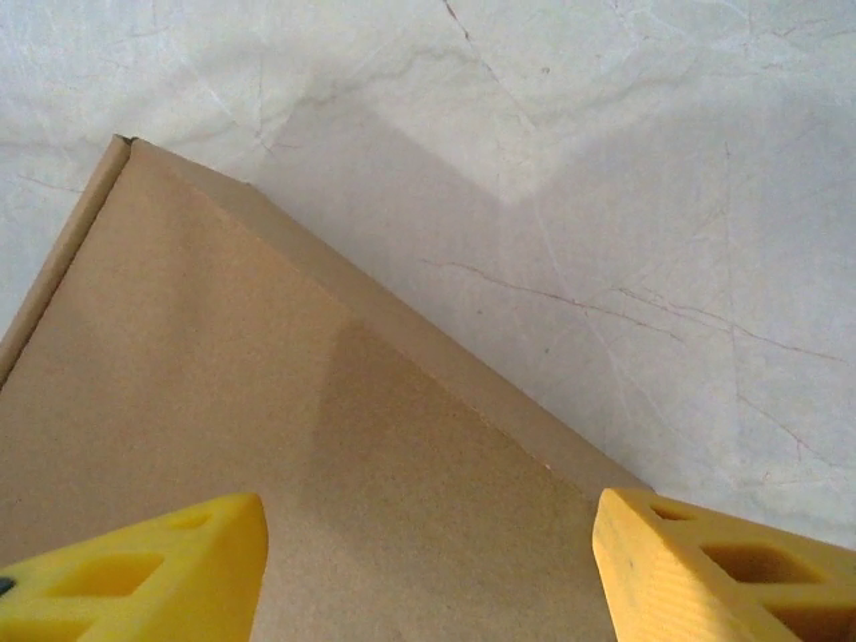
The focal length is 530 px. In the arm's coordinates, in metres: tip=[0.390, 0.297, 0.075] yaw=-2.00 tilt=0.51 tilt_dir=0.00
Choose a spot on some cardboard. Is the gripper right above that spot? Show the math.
Cardboard: pixel (194, 355)
Where the gripper would land: (446, 495)
Error right in the image ≈ -0.056 m
Error up in the image ≈ 0.028 m
Image right, in the arm's axes = (cos(yaw), sin(yaw)) = (cos(-2.00), sin(-2.00)) = (-0.416, -0.909)
Image up, in the arm's axes = (-sin(yaw), cos(yaw)) = (0.909, -0.416)
Move = error right * image right + error up * image up = -0.056 * (-0.416, -0.909) + 0.028 * (0.909, -0.416) = (0.049, 0.039) m
Goal = tip + move = (0.390, 0.297) + (0.049, 0.039) = (0.439, 0.336) m
Length of the move = sqrt(0.049^2 + 0.039^2) = 0.063 m
Lined up (within 0.02 m)? 0.063 >= 0.02, so no
